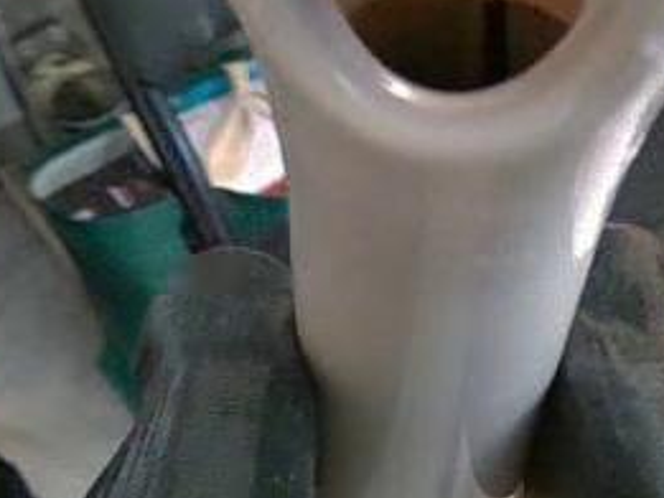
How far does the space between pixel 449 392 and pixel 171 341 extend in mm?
22

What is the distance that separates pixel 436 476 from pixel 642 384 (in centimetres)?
2.0

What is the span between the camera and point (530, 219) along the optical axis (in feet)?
0.21

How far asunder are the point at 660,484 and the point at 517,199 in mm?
20

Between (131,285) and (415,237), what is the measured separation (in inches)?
36.06

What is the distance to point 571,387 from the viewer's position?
0.08 m

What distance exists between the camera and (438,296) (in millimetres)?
68

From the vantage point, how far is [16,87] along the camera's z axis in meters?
0.99

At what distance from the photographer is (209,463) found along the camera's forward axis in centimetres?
6.7

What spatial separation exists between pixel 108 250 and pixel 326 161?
907 millimetres

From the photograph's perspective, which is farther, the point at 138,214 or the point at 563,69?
the point at 138,214

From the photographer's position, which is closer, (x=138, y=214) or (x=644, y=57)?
(x=644, y=57)

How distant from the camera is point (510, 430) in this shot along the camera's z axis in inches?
3.18

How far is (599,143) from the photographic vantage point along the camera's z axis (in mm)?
61

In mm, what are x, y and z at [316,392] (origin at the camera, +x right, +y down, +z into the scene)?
(-1, 12, 83)

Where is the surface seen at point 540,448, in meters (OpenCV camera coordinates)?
(0.017, 0.016, 0.084)

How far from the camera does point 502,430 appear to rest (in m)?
0.08

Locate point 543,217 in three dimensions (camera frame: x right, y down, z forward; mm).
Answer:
(13, -2, 63)

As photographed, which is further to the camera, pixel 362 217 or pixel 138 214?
pixel 138 214

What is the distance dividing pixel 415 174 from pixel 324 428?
0.03 metres

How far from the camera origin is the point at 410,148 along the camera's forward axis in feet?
0.20
